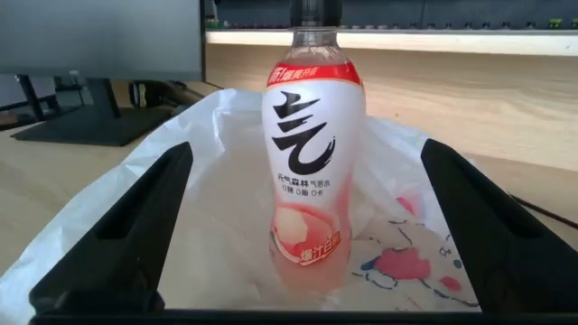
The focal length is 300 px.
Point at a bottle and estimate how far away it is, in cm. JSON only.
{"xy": [313, 96], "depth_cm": 15.9}
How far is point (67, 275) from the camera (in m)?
0.063
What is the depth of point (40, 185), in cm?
41.4
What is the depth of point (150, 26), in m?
0.503
